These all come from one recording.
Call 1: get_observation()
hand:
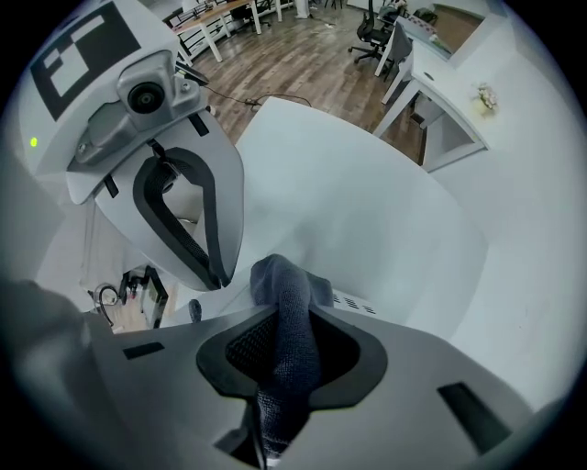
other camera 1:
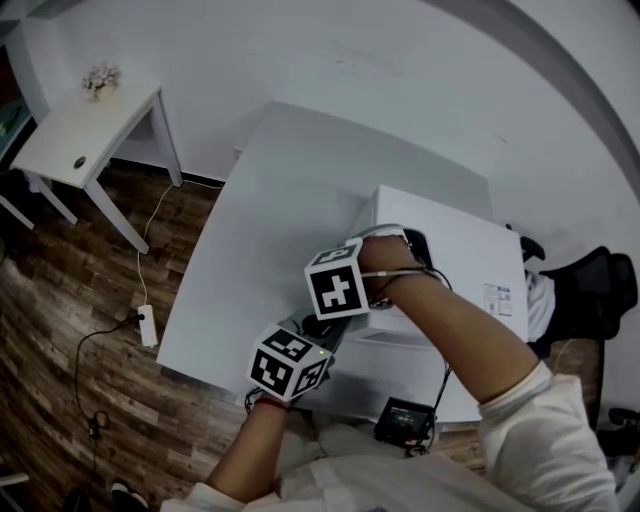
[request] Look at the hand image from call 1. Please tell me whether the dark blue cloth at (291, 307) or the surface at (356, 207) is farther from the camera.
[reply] the surface at (356, 207)
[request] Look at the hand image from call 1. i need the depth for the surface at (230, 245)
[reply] 8.9 centimetres
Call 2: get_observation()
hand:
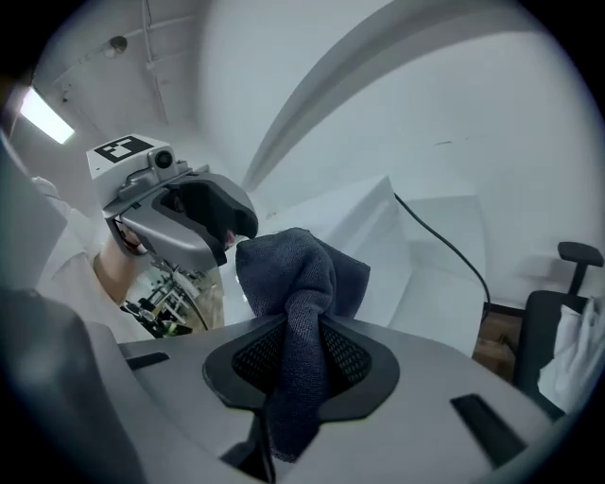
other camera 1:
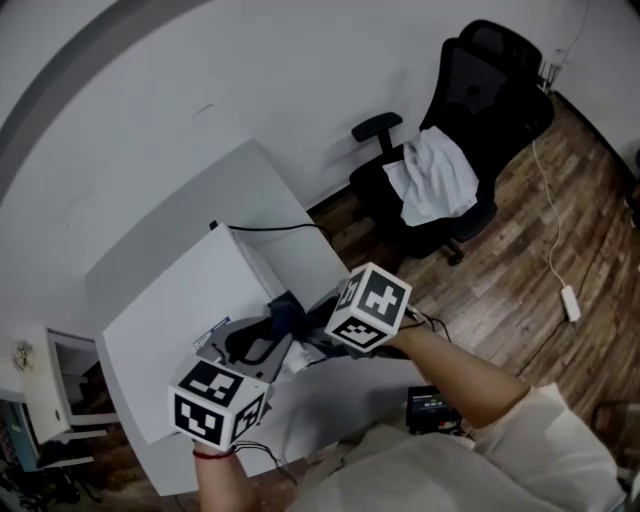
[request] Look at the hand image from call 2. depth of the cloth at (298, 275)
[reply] 11.0 centimetres
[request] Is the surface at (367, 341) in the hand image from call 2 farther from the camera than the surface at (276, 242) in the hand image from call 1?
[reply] no
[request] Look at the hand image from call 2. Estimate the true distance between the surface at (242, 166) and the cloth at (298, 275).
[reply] 169.2 centimetres
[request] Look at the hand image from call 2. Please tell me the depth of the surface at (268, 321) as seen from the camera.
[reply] 9.0 centimetres
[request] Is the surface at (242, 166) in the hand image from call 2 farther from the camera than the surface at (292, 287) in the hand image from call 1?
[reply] yes
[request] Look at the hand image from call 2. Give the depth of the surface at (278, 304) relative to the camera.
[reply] 10.8 centimetres
